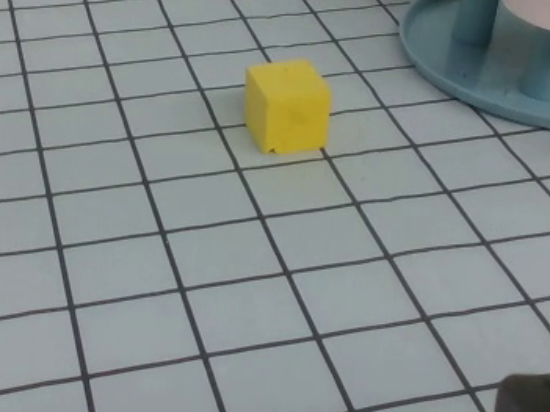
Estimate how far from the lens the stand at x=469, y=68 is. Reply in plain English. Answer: Relative to the camera, the stand at x=469, y=68 sits at a depth of 576 mm.
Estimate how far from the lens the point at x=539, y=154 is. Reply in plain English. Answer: Relative to the camera, the point at x=539, y=154 sits at a depth of 514 mm.
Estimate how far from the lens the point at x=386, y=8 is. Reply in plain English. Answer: Relative to the camera, the point at x=386, y=8 sits at a depth of 643 mm.
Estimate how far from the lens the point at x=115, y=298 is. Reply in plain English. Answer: Relative to the camera, the point at x=115, y=298 sits at a depth of 403 mm.
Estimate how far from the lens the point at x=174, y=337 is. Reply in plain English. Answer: Relative to the camera, the point at x=174, y=337 sits at a depth of 388 mm.
